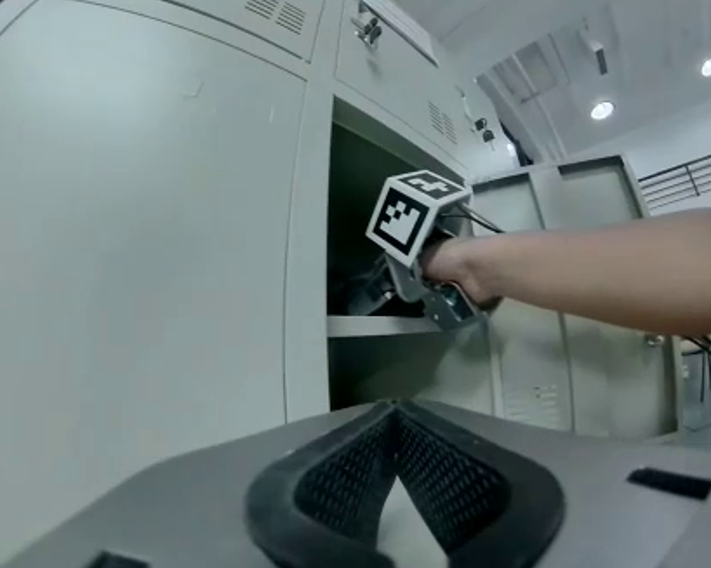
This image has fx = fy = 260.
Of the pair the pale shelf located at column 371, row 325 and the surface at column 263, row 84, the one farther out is the pale shelf located at column 371, row 325.
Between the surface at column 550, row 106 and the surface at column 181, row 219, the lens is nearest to the surface at column 181, row 219.
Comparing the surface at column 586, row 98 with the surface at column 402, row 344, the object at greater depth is the surface at column 586, row 98.
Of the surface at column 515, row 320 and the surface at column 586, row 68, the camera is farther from the surface at column 586, row 68.
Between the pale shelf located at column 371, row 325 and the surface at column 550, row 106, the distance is 6.60 meters.
